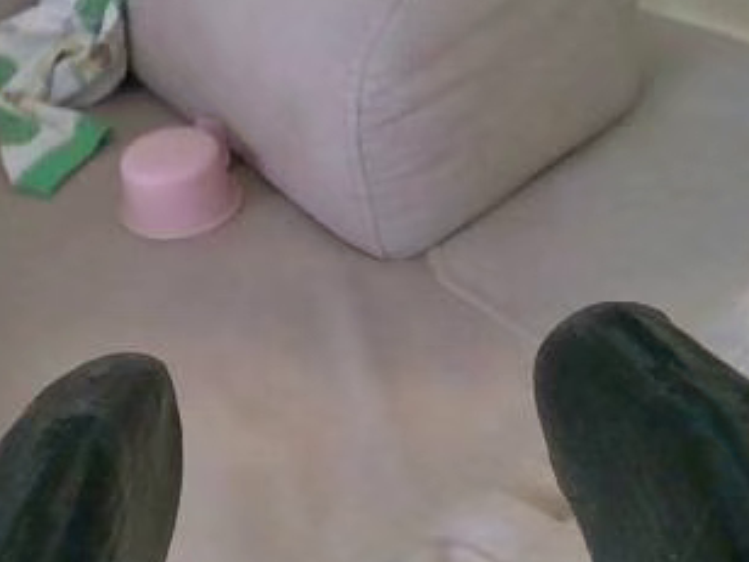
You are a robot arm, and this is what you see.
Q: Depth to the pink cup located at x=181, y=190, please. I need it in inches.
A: Around 24.1 in.
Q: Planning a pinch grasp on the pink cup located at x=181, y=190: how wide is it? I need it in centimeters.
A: Roughly 6.7 cm.
